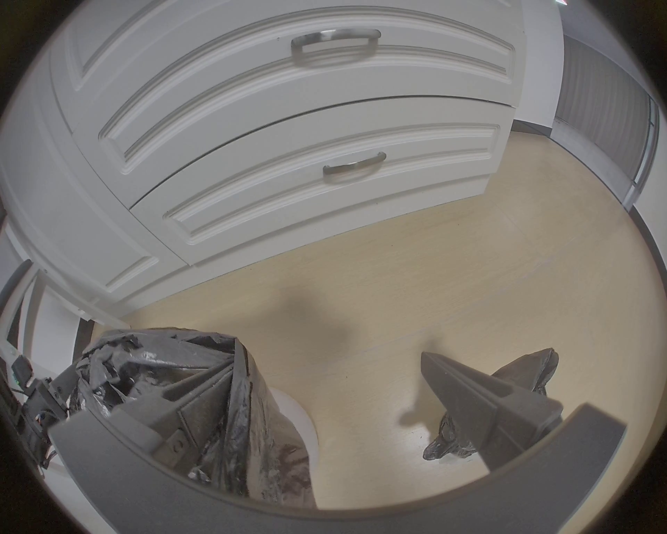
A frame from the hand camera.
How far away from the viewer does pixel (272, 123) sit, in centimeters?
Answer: 19.5 centimeters from the camera.
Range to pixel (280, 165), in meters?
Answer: Looks like 0.248 meters.
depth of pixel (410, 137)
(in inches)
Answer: Around 9.9 inches.
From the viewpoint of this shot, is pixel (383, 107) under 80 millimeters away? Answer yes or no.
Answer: no
